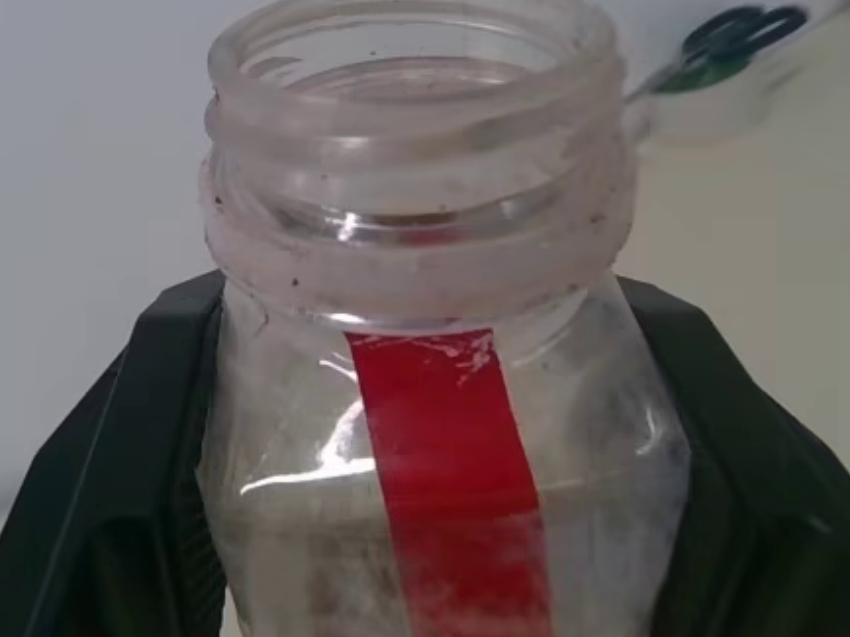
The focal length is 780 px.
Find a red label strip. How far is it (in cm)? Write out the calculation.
Pixel: (447, 400)
Edges: (391, 524), (535, 493)
Span in pixels = √((535 − 391)² + (524 − 493)²) = 147 px
Real span ≈ 1.2 cm
Distance = focal length × real span ÷ span in pixels = 780 × 1.2 ÷ 147 = 6.4 cm
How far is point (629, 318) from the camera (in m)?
0.072
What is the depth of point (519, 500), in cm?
6.1
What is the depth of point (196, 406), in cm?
6.8
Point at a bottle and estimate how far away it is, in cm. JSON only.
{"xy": [378, 512], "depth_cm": 6.2}
